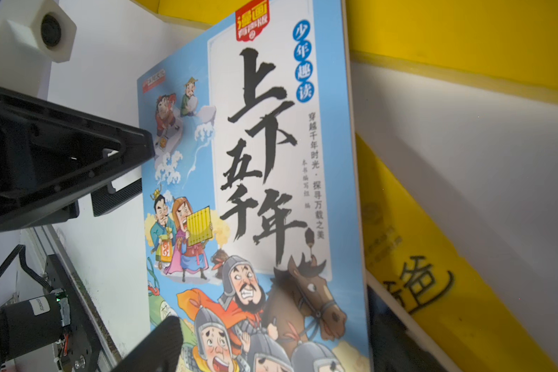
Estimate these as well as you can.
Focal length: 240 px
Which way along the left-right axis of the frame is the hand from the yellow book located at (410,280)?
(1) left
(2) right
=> 1
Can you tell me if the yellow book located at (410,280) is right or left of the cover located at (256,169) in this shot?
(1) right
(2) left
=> 1
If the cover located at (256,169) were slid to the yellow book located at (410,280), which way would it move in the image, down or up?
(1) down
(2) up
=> 1
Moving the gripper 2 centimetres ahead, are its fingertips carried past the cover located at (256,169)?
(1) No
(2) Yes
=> 1
